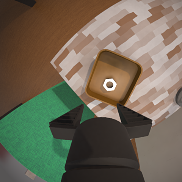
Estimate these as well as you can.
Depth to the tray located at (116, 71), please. 292 millimeters
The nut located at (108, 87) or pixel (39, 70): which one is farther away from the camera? Pixel (39, 70)
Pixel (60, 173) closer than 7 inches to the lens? No
